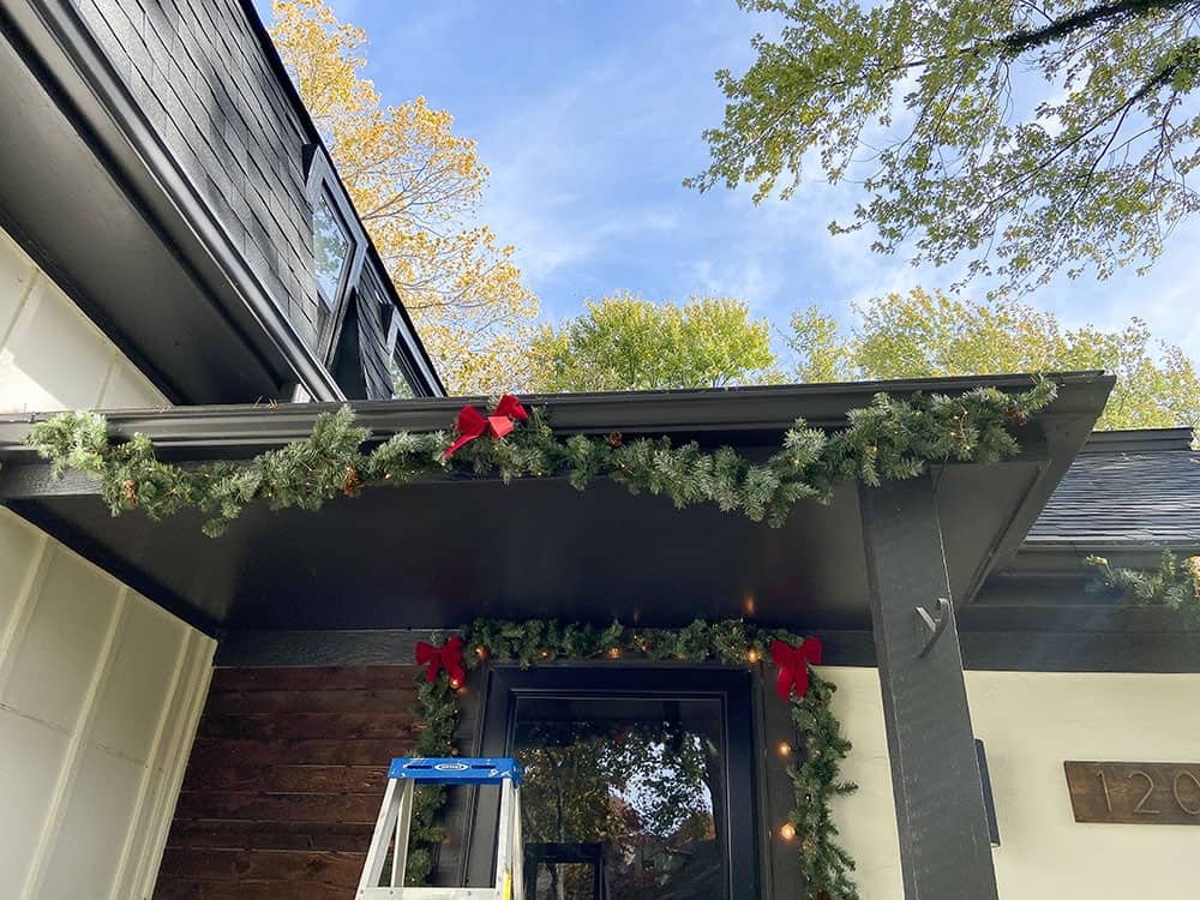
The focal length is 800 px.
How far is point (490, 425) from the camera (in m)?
2.096
